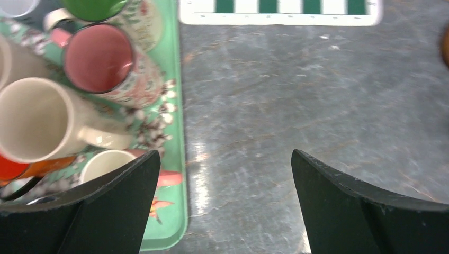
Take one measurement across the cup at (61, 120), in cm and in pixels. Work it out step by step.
Actual span ≈ 8.0 cm
Opposite edges: (56, 82), (67, 155)
Span in the image = √((67 - 56)² + (155 - 82)²) = 74 px
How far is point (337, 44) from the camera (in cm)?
38.0
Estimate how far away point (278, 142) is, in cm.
37.3
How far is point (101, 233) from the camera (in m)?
0.08
